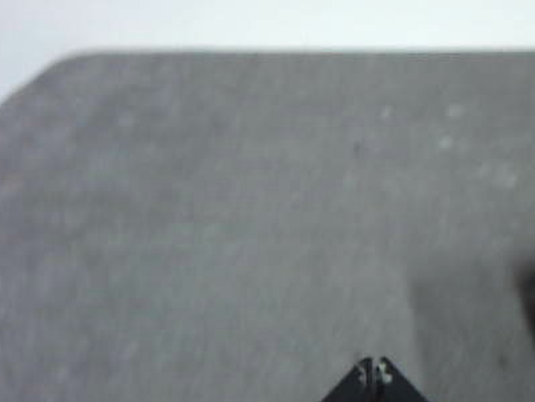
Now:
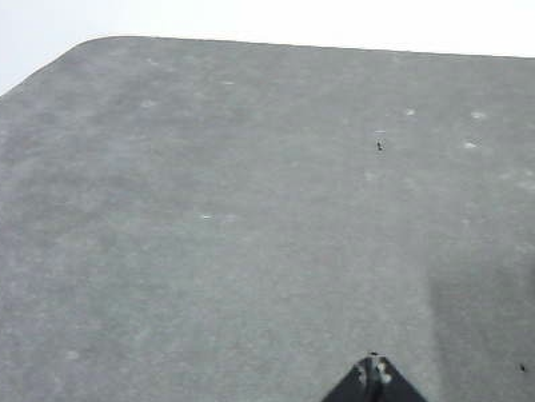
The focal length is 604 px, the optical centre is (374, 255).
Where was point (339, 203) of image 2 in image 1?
[319, 208]
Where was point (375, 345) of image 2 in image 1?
[358, 346]
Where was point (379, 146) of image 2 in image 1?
[357, 148]
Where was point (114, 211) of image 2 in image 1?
[97, 229]
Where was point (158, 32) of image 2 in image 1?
[133, 45]
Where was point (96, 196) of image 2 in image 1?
[79, 215]
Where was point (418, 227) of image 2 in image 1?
[397, 228]
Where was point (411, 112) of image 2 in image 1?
[388, 113]
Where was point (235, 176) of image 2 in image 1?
[215, 187]
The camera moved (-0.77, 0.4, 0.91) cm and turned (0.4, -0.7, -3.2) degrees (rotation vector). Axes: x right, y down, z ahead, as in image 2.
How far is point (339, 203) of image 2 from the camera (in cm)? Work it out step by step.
Match in image 1: (319, 208)
Lens distortion: small
Without the rotation = (319, 208) rotated by (-0.4, 0.7, 3.2) degrees = (329, 209)
Disparity in x = 329 - 339 = -10 px
Pixels from centre = 329 - 374 = -45 px
Depth = (focal length * move right - pixels from centre * move ahead) / disparity = (604 * (-0.77) - (-45) * 0.91) / (-10) = (-465.08 - (-40.95)) / (-10) = -424.13 / (-10) = 42.4 cm
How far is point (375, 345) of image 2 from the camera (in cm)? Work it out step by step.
Match in image 1: (358, 346)
Lens distortion: small
Without the rotation = (358, 346) rotated by (-0.4, 0.7, 3.2) degrees = (360, 349)
Disparity in x = 360 - 375 = -15 px
Pixels from centre = 360 - 374 = -14 px
Depth = (focal length * move right - pixels from centre * move ahead) / disparity = (604 * (-0.77) - (-14) * 0.91) / (-15) = (-465.08 - (-12.74)) / (-15) = -452.34 / (-15) = 30.2 cm
